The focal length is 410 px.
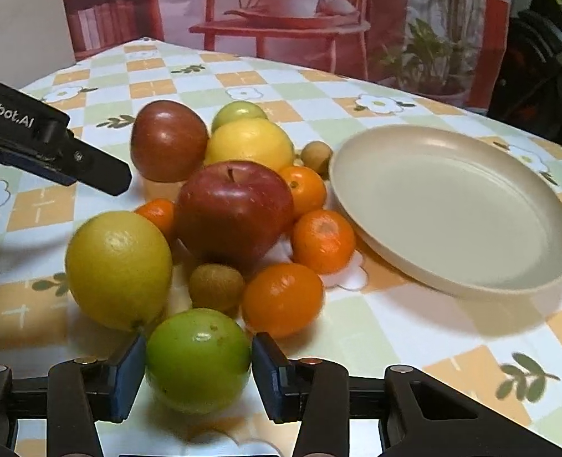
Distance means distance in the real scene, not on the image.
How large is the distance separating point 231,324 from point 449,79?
1239mm

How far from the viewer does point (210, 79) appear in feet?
1.625

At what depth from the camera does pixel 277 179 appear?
23.1 centimetres

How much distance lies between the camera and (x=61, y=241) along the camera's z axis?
0.256 m

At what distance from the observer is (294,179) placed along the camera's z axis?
264 millimetres

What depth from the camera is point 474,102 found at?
3.989ft

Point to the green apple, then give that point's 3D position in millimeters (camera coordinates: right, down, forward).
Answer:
(198, 360), at (-26, 42, 126)

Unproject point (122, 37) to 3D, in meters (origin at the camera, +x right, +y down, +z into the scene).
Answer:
(-0.342, -0.444, 0.827)

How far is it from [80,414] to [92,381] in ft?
0.086

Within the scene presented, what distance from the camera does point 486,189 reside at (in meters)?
0.322

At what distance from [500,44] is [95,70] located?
118.7 centimetres

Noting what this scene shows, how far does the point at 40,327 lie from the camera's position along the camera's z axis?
200 millimetres

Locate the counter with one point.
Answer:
(411, 357)

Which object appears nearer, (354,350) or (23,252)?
(354,350)

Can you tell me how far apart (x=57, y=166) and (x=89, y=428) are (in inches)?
5.60

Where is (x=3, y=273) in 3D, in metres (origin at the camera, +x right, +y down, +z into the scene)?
(-0.181, 0.029, 0.228)

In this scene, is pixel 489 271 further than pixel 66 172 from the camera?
Yes

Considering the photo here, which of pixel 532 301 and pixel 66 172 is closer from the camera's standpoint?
pixel 66 172

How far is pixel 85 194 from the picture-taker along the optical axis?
0.982 ft
